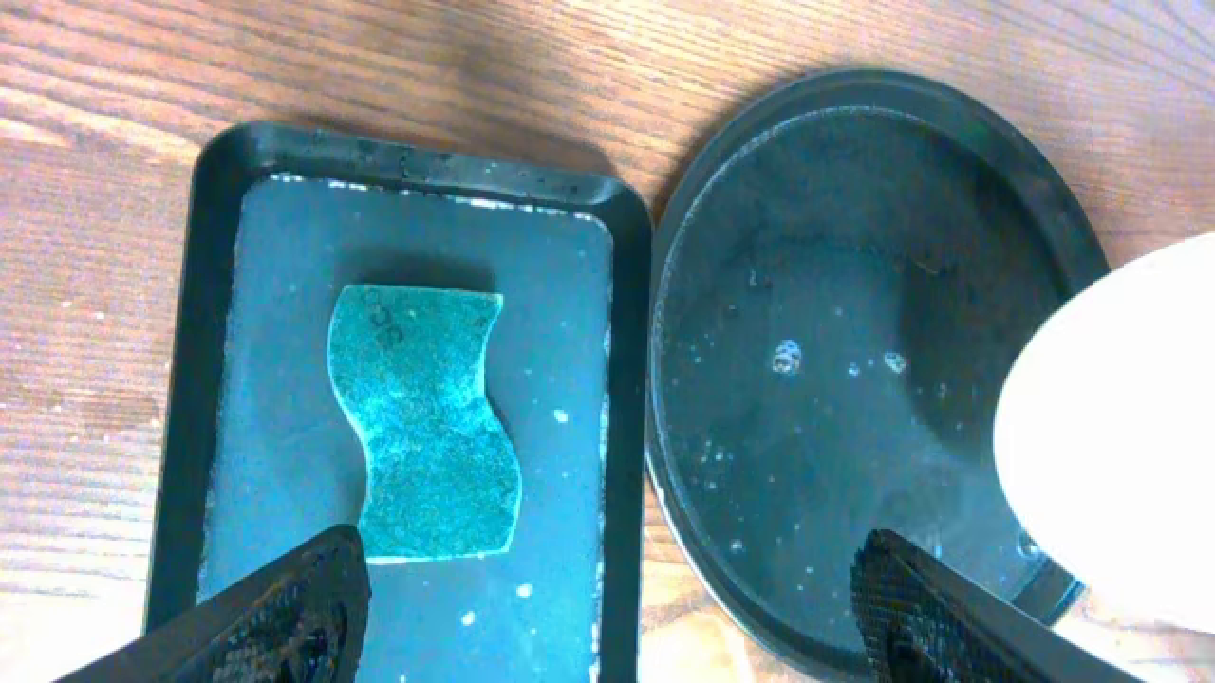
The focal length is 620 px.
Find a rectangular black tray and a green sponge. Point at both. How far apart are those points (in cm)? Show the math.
Rectangular black tray: pixel (551, 342), depth: about 30.8 cm
Green sponge: pixel (422, 452), depth: about 26.3 cm
Offset in the image plane: about 6.9 cm
Depth offset = 30.8 - 26.3 = 4.5 cm
Distance = sqrt(offset in the image plane^2 + depth offset^2) = sqrt(6.9^2 + 4.5^2) = 8.2 cm
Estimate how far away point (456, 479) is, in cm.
26.7
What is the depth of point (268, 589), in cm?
7.1
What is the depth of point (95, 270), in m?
0.250
